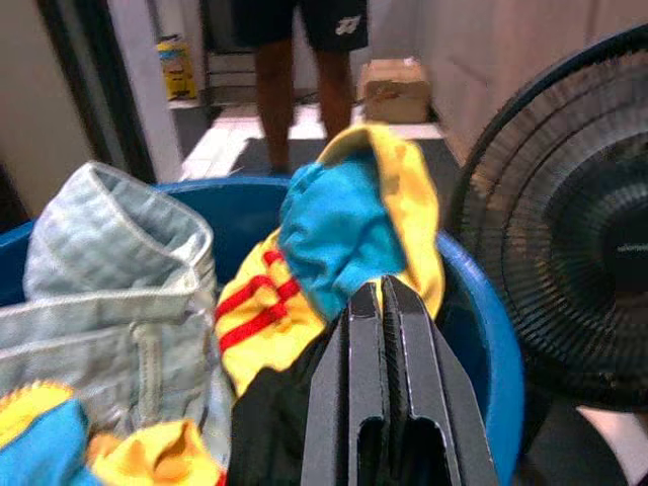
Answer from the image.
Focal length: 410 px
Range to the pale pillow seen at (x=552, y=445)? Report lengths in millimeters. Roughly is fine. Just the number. Not in frame.
Estimate how far from the lens the point at (x=145, y=267) is. Report lengths in millimeters. Roughly is fine. Just the number. 238
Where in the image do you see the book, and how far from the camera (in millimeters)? No book visible.
